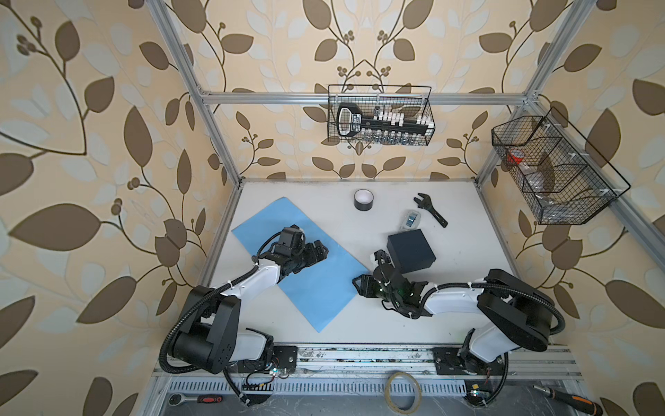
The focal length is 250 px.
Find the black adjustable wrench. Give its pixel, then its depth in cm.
(426, 203), 112.7 cm
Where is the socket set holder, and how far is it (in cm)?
(384, 127), 85.8 cm
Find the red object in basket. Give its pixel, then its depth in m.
(515, 156), 0.897 m
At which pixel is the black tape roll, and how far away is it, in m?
(363, 198), 1.145 m
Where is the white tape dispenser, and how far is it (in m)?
(411, 221), 1.021 m
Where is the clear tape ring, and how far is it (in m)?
(415, 383), 0.680 m
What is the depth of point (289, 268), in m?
0.68
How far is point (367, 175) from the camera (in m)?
1.25
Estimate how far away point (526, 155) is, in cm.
89.4
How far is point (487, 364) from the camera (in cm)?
62.9
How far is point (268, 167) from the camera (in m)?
1.21
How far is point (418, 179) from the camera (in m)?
1.25
